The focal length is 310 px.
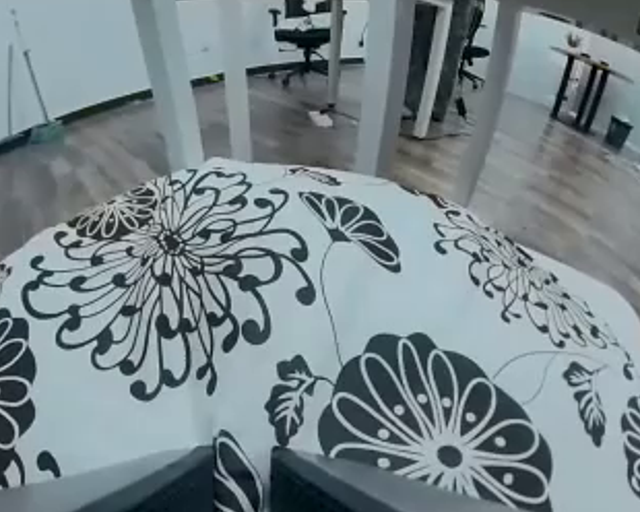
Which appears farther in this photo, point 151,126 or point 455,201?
point 151,126

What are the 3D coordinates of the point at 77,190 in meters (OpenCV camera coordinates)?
(-1.039, -0.320, 1.101)

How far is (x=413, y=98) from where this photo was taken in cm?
197.0

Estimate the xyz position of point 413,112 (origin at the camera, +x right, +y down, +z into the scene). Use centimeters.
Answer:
(63.3, -93.6, 201.3)

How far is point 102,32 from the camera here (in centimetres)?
181.8

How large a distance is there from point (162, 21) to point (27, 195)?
4.985ft

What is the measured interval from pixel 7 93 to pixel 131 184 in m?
1.77

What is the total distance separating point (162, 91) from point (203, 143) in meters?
1.45

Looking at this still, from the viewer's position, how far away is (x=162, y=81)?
8.64 inches

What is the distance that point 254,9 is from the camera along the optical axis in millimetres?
2618

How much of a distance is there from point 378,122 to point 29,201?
57.92 inches

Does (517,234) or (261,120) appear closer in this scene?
(517,234)

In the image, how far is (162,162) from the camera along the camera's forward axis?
1.34m

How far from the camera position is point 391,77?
0.45m

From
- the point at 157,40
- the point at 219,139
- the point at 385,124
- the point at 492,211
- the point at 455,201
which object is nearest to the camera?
the point at 157,40

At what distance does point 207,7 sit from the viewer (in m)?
2.32

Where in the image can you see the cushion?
[207, 273]

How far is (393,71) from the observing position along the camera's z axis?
1.472 ft
